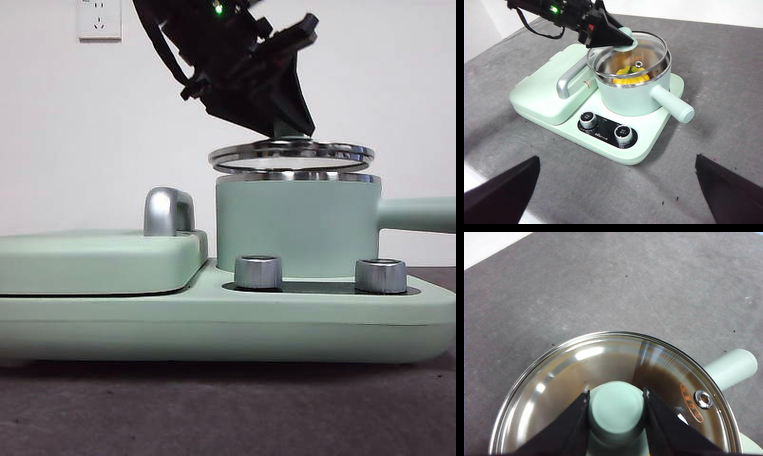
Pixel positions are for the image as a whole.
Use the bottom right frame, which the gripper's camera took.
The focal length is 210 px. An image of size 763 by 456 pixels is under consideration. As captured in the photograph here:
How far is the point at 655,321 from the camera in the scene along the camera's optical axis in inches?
15.69

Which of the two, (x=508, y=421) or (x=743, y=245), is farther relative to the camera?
(x=743, y=245)

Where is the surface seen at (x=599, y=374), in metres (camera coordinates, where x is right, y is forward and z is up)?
(-0.014, 0.170, -0.024)

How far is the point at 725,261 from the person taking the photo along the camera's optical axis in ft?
1.671

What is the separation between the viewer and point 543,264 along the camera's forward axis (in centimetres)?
47.7

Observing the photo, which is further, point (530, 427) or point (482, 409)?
point (482, 409)

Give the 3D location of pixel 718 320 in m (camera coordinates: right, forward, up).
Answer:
(0.192, 0.405, 0.044)

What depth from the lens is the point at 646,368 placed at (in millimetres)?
172

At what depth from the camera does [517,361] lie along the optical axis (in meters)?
0.341

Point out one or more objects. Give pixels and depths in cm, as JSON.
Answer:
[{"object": "lid", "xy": [604, 371], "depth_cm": 17.1}, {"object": "steam vent", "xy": [704, 398], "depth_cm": 15.0}]

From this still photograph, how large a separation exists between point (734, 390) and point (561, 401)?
28.1 cm

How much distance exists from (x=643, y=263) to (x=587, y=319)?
20.6 cm

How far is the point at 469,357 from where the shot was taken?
34.2cm

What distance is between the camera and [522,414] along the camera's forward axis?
0.147m

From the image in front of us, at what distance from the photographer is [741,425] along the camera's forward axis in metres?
0.298

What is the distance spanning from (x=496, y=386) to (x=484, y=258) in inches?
13.08

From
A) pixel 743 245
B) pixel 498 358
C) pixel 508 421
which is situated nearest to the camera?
pixel 508 421

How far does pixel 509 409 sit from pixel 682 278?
43.5 cm
